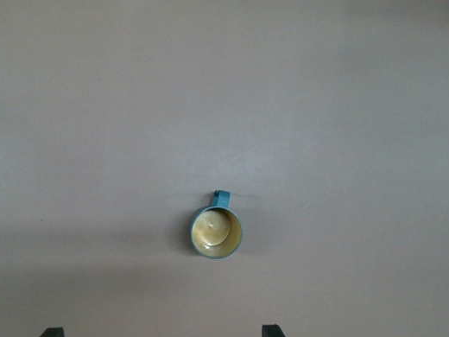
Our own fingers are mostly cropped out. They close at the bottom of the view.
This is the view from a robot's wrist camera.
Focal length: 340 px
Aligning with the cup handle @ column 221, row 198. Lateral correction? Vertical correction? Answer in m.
Before approaching the cup handle @ column 221, row 198, the arm must first move 0.073 metres right and 0.029 metres up.
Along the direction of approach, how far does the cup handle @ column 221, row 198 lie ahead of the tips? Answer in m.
The fingertips would draw level with the cup handle @ column 221, row 198 after a forward move of 0.420 metres.
